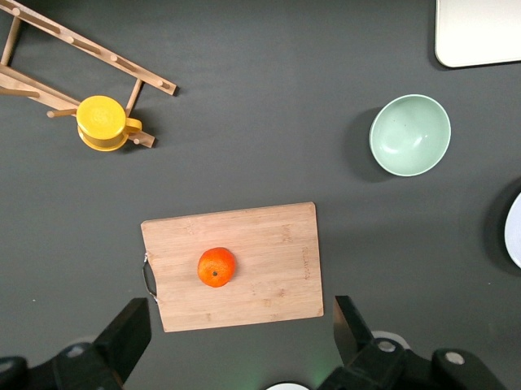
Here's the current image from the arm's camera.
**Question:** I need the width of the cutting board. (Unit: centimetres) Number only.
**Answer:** 32.2

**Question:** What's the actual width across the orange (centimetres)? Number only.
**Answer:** 6.5

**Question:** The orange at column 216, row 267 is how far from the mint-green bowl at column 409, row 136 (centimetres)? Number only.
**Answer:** 41.4

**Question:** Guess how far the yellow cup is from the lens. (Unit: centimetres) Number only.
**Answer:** 46.3

